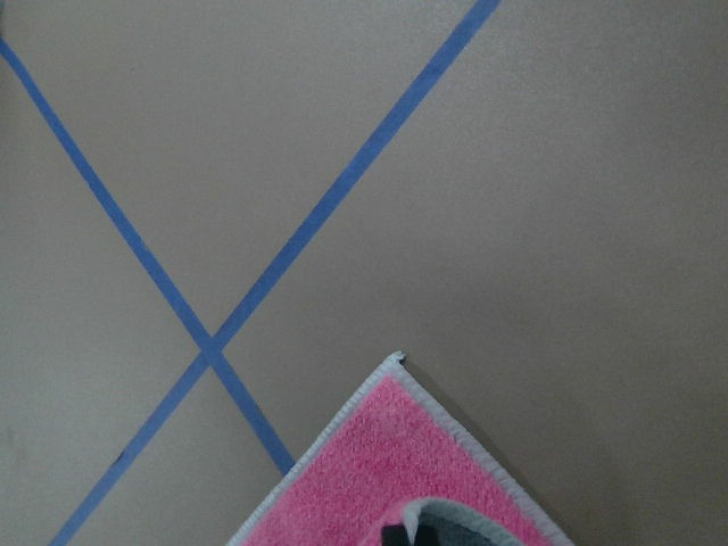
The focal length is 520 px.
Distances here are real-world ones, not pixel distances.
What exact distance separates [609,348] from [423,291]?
0.078 metres

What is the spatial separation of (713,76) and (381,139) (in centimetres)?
13.4

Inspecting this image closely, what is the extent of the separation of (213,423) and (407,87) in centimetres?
20.0

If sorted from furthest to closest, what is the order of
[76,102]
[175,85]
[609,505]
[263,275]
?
1. [76,102]
2. [175,85]
3. [263,275]
4. [609,505]

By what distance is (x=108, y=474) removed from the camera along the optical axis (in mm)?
315

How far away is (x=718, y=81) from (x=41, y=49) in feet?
1.464

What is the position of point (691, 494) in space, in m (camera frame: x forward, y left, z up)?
(0.180, -0.112, -0.077)

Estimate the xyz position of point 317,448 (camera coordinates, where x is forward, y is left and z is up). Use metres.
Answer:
(0.245, 0.022, -0.083)

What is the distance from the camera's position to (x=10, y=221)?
1.302 ft

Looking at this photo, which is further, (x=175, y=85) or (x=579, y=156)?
(x=175, y=85)

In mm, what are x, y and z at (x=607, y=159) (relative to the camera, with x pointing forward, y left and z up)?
(204, -95, 43)

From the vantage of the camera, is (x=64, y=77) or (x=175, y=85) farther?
(x=64, y=77)

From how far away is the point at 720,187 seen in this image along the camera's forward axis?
186mm

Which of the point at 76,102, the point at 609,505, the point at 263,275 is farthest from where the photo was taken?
the point at 76,102

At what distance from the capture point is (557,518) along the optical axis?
19.8cm

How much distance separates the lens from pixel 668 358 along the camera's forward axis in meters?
0.188

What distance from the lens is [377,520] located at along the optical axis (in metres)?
0.226

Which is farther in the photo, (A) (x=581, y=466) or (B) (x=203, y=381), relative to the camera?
(B) (x=203, y=381)

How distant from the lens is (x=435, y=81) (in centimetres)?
24.2

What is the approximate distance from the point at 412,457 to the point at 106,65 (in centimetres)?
32.9

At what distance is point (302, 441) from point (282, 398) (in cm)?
2.3

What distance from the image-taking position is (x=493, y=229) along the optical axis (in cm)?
22.2

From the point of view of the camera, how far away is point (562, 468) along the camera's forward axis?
19.9 centimetres
